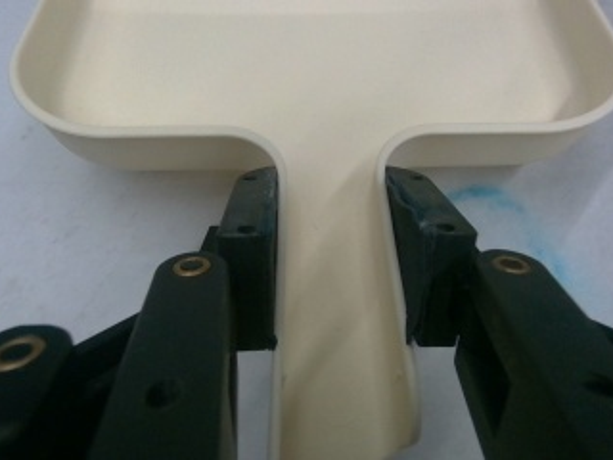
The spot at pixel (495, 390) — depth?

It's about 6.5 centimetres away.

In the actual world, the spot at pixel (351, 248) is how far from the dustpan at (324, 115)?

My estimate is 4.2 centimetres.

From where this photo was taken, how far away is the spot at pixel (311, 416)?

Depth: 8.8 centimetres.

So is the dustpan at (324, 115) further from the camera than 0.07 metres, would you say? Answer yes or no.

Yes.

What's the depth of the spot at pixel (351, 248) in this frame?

Close to 10.5 centimetres.

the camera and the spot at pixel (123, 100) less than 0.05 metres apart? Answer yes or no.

No.

